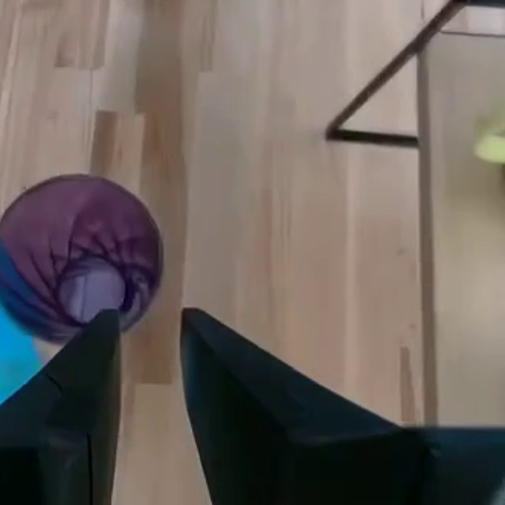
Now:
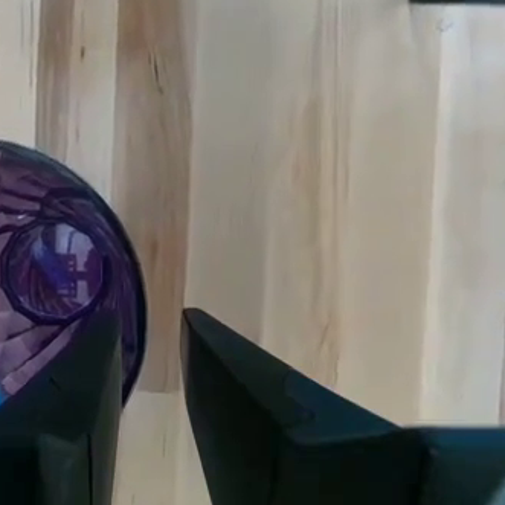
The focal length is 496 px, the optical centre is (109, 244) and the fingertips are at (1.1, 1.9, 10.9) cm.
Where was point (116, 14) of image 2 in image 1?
[142, 133]
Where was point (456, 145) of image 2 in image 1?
[360, 228]
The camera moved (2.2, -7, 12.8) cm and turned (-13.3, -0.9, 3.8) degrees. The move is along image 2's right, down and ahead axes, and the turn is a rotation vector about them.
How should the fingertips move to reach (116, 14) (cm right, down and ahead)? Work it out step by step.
In image 1: (142, 133)
Lens distortion: small
Without the rotation = (142, 133) rotated by (13.3, 0.9, -3.8) degrees = (141, 0)
Parallax in x = 141 - 116 = 25 px
Pixels from centre = 141 - 109 = 32 px
Depth = (focal length · move right - pixels from centre · move ahead) / parallax = (496 · 2.2 - 32 · 12.8) / 25 = (1091.2 - 409.6) / 25 = 681.6 / 25 = 27.3 cm
Right of the camera = (x - centre x) · depth / focal length = (116 - 109) · 27.3 / 496 = 0.4 cm
Down from the camera = (y - centre y) · depth / focal length = (14 - 244) · 27.3 / 496 = -12.7 cm
From the fingertips = (right, down, depth) - fingertips = (0.4, -12.7, 27.3) - (1.1, 1.9, 10.9) = (-0.7, -14.6, 16.4) cm
Between the fingers? no
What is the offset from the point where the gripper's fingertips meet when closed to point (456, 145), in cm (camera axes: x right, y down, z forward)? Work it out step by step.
In image 1: (360, 228)
Lens distortion: small
Without the rotation = (360, 228) rotated by (13.3, 0.9, -3.8) degrees = (374, 91)
Parallax in x = 374 - 456 = -82 px
Pixels from centre = 374 - 109 = 265 px
Depth = (focal length · move right - pixels from centre · move ahead) / parallax = (496 · 2.2 - 265 · 12.8) / (-82) = (1091.2 - 3392) / (-82) = -2300.8 / (-82) = 28.1 cm
Right of the camera ≈ 20.0 cm
Down from the camera ≈ -5.7 cm
From the fingertips = (right, down, depth) - fingertips = (20.0, -5.7, 28.1) - (1.1, 1.9, 10.9) = (18.9, -7.6, 17.2) cm
Between the fingers? no
